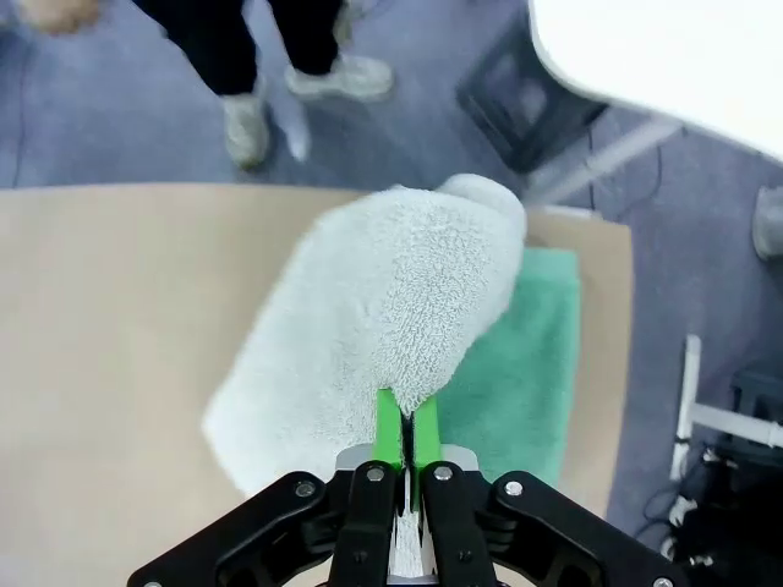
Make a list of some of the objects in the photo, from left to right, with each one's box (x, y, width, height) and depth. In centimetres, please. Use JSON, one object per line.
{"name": "white shoe", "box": [223, 81, 46, 89], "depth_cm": 104.9}
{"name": "white shoe", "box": [285, 55, 109, 47], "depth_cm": 112.7}
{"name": "green towel", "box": [437, 248, 144, 237], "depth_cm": 26.6}
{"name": "black plastic stool", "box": [456, 12, 151, 162], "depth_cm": 117.7}
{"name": "white table", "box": [529, 0, 254, 203], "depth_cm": 33.5}
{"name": "black plastic stool", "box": [718, 363, 65, 105], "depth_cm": 113.5}

